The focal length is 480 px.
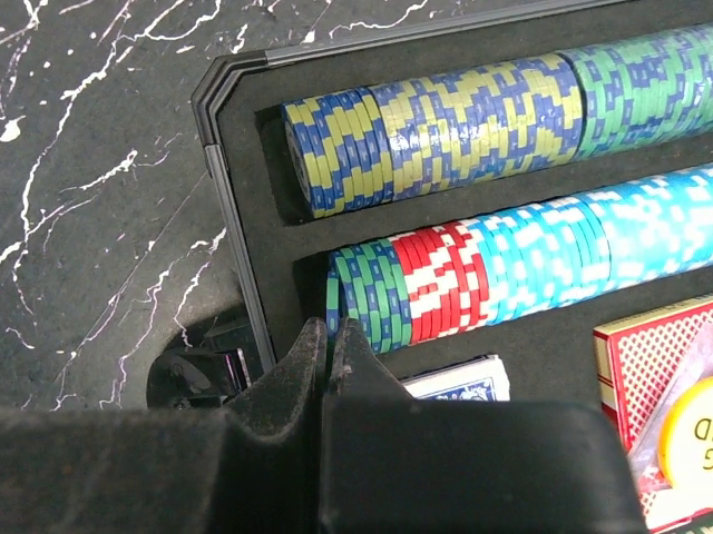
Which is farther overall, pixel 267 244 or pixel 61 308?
pixel 61 308

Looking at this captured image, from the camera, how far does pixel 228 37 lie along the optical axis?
0.660 ft

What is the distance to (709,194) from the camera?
0.172m

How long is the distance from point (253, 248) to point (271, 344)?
34 millimetres

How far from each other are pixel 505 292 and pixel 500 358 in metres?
0.030

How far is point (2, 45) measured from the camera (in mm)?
190

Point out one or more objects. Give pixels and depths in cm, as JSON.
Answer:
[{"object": "red card deck", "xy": [656, 345], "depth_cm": 18.2}]

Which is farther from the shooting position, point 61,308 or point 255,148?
point 61,308

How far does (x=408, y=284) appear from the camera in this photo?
159 millimetres

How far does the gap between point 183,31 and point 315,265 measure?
0.116m

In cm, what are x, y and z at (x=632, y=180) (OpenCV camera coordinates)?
(10.2, -3.2, 17.7)

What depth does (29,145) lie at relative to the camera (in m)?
0.196

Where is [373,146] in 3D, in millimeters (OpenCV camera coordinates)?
(5, -37, 149)

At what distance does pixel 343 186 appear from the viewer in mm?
153

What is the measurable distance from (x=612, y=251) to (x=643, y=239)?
13mm

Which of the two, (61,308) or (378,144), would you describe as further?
(61,308)

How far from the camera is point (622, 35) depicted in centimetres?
17.0

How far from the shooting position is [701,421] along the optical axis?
0.570 feet
